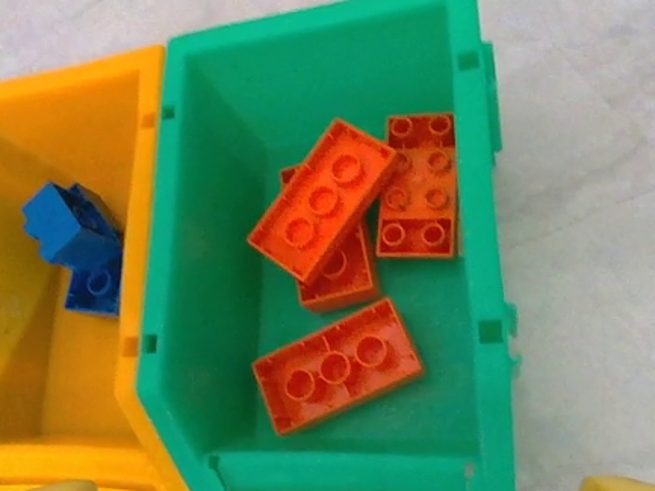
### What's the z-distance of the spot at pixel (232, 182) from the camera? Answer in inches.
About 10.2 in from the camera.

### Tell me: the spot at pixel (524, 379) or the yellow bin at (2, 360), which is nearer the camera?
The spot at pixel (524, 379).

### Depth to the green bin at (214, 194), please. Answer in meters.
I'd estimate 0.244 m.

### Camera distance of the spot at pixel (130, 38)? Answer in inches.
That's 14.2 in.

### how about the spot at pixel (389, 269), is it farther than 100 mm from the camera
Yes

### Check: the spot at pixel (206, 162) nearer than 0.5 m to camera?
Yes

